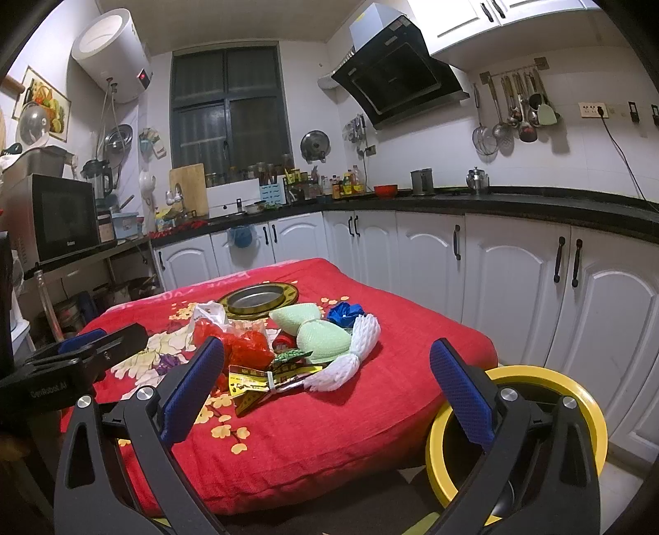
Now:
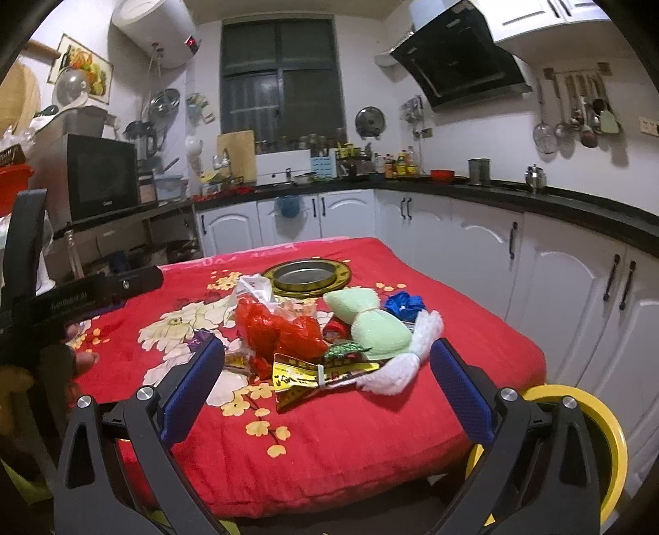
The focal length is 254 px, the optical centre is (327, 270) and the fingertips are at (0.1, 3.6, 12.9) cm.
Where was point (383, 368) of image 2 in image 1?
[325, 368]
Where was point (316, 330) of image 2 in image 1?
[263, 341]
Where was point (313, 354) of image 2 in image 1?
[263, 363]
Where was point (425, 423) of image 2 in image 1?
[371, 413]
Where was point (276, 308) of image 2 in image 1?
[228, 328]
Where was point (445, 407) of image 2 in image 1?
[390, 397]
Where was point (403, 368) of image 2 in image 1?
[341, 366]
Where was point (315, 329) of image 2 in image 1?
[262, 341]
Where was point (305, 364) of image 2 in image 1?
[256, 371]
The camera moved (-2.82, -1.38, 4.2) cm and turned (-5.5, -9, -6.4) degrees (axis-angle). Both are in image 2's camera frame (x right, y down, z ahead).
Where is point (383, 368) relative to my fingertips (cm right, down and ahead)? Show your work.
Match in image 1: (325, 368)
Lens distortion: too large to triangulate
Depth ≈ 25.3 cm
Right of the camera ≈ 6.0 cm
Down from the camera ≈ 10.5 cm
Offset = (right, down, depth) - fingertips = (6.0, 10.5, 25.3) - (0.1, 3.6, 12.9) = (5.9, 6.9, 12.4) cm
Between the fingers? no
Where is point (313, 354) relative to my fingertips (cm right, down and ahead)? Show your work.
Match in image 1: (263, 363)
Lens distortion: too large to triangulate
Depth ≈ 26.8 cm
Right of the camera ≈ -1.6 cm
Down from the camera ≈ 9.3 cm
Offset = (right, down, depth) - fingertips = (-1.6, 9.3, 26.8) - (0.1, 3.6, 12.9) = (-1.7, 5.7, 13.9) cm
Between the fingers? no
